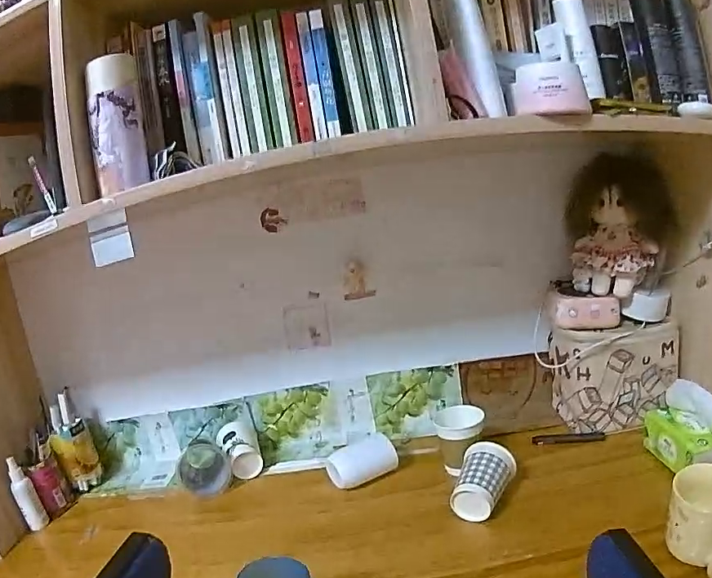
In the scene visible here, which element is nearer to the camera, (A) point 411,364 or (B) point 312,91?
(B) point 312,91

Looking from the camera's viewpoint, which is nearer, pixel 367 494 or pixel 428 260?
pixel 367 494

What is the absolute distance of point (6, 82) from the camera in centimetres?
61.1

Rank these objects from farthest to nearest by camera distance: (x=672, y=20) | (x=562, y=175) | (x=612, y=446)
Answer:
1. (x=562, y=175)
2. (x=612, y=446)
3. (x=672, y=20)

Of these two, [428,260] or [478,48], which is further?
[428,260]

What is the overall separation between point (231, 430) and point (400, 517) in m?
0.335

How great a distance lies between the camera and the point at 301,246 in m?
0.794

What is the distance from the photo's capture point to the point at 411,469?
2.290 ft

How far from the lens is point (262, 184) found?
2.548 feet

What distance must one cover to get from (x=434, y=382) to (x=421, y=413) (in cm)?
6.0

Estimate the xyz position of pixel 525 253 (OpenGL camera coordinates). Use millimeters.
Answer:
(270, 64, -785)

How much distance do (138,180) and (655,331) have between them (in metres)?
0.716

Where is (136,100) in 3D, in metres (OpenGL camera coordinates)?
(-0.251, 0.228, -0.520)

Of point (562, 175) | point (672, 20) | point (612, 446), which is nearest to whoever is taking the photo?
point (672, 20)

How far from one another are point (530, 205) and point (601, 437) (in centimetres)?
37.8

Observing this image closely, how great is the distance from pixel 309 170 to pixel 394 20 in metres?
0.275

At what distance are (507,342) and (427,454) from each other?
0.231 meters

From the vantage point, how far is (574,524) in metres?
0.501

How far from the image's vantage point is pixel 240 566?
21.00 inches

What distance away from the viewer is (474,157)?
0.760 metres

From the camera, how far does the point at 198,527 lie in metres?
0.633

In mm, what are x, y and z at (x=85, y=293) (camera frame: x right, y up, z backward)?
(-482, 12, -814)

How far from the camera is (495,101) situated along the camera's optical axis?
1.665 ft
